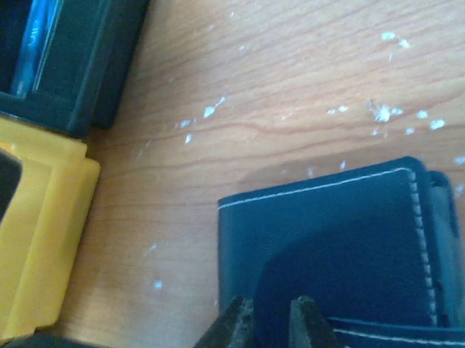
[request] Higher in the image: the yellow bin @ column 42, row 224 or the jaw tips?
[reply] the yellow bin @ column 42, row 224
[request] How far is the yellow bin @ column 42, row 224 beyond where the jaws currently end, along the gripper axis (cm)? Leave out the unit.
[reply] 7
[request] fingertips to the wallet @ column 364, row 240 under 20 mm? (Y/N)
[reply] N
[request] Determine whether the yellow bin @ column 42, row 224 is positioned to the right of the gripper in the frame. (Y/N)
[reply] N
